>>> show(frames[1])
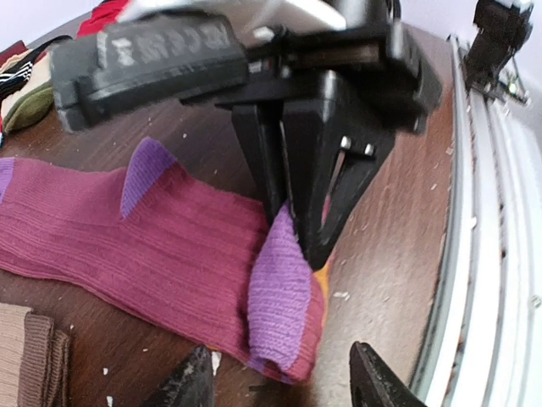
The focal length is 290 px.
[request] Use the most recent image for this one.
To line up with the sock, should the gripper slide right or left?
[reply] left
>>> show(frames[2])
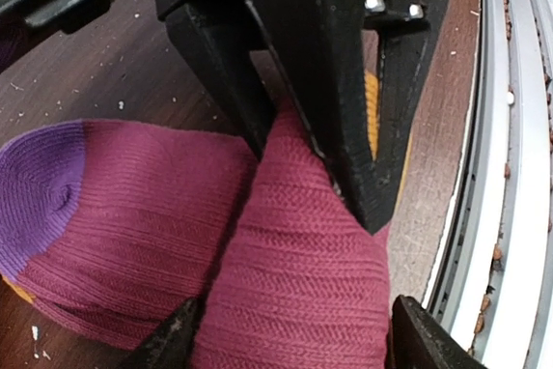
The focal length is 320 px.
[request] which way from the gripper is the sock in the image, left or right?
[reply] left
